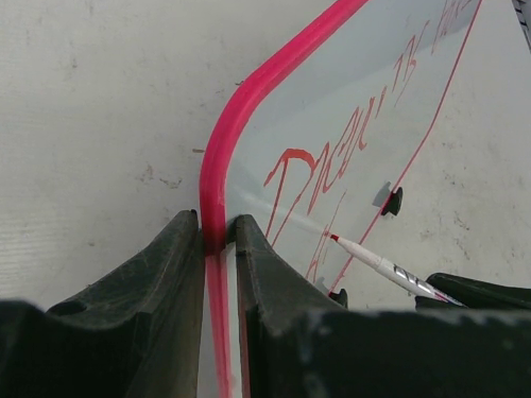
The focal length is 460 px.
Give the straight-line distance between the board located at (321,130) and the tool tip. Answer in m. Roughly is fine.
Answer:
0.06 meters in a straight line.
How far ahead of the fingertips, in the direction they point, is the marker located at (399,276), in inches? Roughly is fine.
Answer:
Approximately 2 inches.
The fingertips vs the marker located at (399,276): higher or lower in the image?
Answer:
The fingertips are higher in the image.
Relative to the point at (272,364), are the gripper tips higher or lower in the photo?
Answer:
In the photo, the gripper tips appear higher than the point at (272,364).
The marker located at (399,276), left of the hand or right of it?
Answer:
Easy: right.
